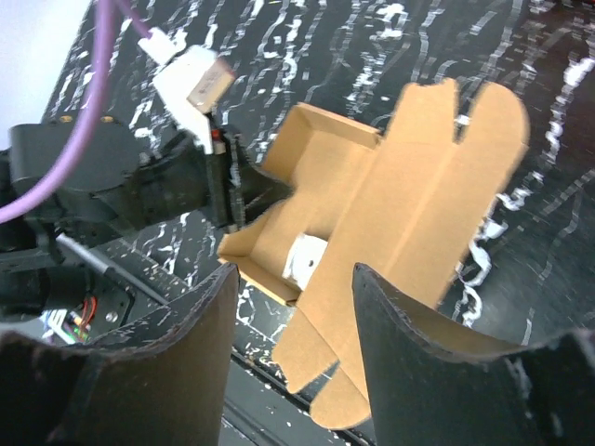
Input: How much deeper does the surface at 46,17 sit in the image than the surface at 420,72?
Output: 219 millimeters.
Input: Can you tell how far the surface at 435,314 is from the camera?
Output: 92 millimeters.
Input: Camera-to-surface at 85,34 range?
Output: 608 millimeters.
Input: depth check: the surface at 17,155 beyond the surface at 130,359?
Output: Yes.
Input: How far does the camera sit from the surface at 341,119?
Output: 346 millimeters.
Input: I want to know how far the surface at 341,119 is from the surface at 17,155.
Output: 252 millimeters.
